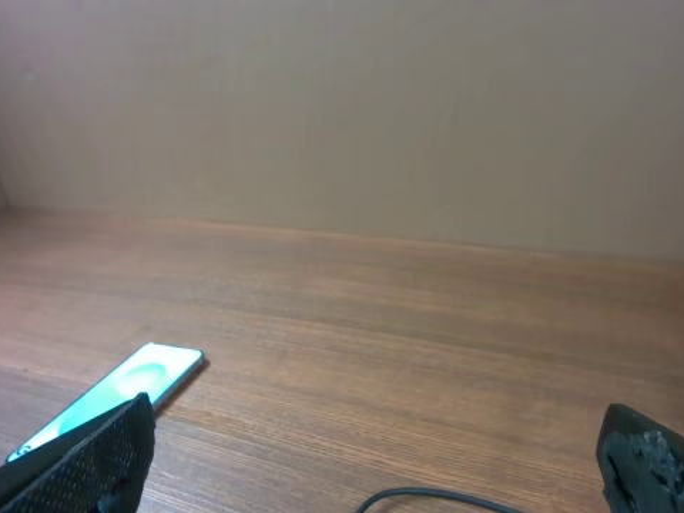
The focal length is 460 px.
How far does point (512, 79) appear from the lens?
51.5cm

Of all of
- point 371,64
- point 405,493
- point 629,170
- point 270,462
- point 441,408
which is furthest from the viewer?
point 371,64

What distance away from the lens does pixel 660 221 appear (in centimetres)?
51.4

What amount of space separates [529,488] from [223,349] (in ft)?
0.949

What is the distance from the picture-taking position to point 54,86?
0.786 m

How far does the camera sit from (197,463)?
1.075ft

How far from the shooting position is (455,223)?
2.018ft

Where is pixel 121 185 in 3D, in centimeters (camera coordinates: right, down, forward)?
(-37.7, -12.2, 82.4)

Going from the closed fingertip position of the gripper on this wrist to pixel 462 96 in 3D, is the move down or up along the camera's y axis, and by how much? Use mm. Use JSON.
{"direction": "up", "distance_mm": 227}

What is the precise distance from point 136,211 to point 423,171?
1.720ft

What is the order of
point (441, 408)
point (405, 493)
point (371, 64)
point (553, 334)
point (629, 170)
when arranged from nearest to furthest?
1. point (405, 493)
2. point (441, 408)
3. point (553, 334)
4. point (629, 170)
5. point (371, 64)

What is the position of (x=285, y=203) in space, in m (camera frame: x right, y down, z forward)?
(-0.083, -0.081, 0.708)

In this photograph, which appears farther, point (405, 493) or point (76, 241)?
point (76, 241)

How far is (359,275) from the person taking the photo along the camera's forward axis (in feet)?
1.840

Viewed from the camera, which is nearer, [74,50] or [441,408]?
[441,408]

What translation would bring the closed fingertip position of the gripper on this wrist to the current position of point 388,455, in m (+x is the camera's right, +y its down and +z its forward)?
(0.025, 0.102, 0.221)

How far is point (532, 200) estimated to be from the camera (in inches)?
22.13

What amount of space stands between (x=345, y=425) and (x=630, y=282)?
1.196ft

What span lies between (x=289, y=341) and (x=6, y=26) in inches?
28.79

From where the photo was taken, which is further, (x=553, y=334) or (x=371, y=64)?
(x=371, y=64)

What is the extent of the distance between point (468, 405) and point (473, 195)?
316mm

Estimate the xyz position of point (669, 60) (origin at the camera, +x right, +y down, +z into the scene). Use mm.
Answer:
(339, -203, 449)

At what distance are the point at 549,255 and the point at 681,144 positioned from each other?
0.615 feet

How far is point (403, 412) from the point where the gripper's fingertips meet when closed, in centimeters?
27.3

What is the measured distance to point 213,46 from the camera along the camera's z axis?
644 millimetres

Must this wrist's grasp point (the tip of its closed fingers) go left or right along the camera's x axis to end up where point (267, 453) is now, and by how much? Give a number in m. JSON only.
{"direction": "left", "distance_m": 0.059}

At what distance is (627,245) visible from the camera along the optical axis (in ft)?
1.771
